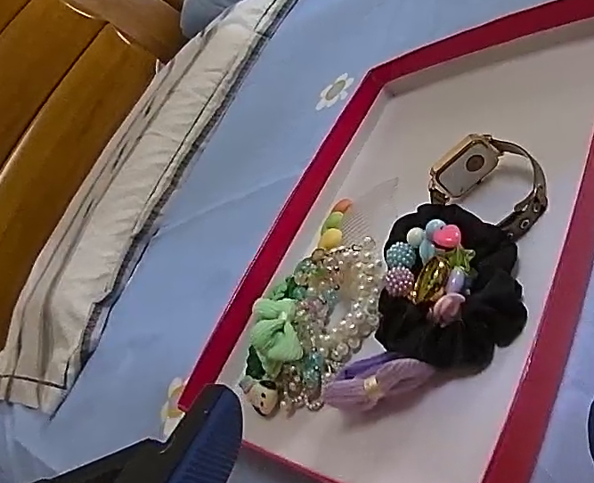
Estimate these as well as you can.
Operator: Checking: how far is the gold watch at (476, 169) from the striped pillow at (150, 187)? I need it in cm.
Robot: 50.5
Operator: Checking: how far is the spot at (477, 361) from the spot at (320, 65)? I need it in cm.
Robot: 44.1
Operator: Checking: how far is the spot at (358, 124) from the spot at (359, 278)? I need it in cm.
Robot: 16.3
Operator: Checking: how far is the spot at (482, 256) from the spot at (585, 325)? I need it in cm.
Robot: 5.2
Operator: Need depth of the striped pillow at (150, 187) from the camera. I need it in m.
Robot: 0.685
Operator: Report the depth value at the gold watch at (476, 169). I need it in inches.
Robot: 10.4
